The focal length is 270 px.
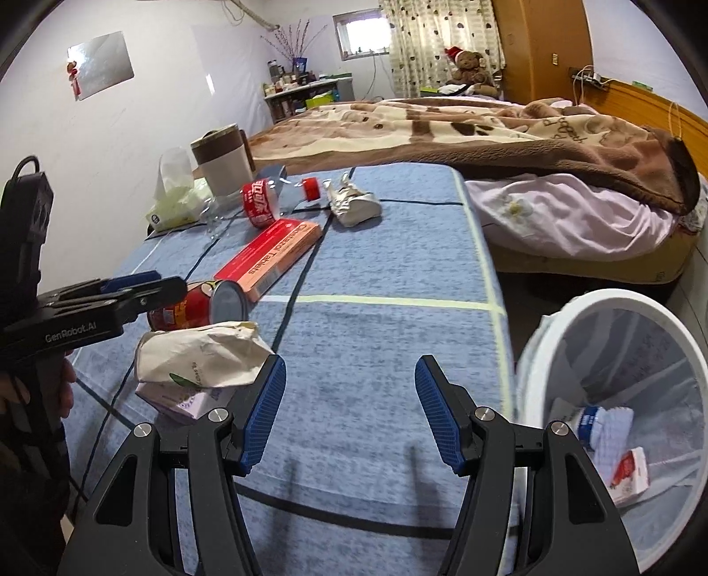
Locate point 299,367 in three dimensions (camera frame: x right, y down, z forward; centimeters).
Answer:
(-3.3, 5.0, 18.0)

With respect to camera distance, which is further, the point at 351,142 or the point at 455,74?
the point at 455,74

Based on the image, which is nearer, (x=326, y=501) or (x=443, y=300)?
(x=326, y=501)

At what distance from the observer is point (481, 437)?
0.067 metres

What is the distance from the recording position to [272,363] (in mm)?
106

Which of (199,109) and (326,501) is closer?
(326,501)

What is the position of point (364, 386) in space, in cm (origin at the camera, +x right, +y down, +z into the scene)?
(1.1, 5.7, 16.1)

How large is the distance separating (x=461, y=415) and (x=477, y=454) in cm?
1.5

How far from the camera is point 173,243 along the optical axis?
0.376 metres

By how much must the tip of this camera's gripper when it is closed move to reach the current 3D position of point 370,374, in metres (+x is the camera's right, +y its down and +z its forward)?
(0.013, 0.014, 0.037)

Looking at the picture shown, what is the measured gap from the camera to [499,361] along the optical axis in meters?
0.151

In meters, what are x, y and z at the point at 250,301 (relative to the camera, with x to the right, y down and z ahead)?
(-0.085, 0.006, 0.230)

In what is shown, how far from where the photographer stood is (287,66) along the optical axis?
1926 mm

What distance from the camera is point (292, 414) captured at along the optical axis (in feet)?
0.510

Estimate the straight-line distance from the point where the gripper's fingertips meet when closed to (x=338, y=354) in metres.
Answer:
0.053

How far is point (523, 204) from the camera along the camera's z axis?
41.4 cm

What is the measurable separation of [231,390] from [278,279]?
119mm

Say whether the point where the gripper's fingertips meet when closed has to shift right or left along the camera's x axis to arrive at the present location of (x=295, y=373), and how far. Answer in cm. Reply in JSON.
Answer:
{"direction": "left", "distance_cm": 3.6}

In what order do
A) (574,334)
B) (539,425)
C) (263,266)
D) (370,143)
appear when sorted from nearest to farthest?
1. (539,425)
2. (574,334)
3. (263,266)
4. (370,143)

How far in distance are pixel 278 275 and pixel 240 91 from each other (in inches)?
89.33

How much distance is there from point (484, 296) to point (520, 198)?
368mm

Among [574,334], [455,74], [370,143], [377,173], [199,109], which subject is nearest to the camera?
[574,334]

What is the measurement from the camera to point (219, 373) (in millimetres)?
143

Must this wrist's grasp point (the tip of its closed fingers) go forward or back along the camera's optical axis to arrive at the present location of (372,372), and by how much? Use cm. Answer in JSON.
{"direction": "forward", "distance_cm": 3.7}

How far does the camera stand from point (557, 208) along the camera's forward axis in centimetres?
39.7

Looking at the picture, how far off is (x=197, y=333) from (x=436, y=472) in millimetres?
154

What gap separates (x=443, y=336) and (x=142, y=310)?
0.197 m
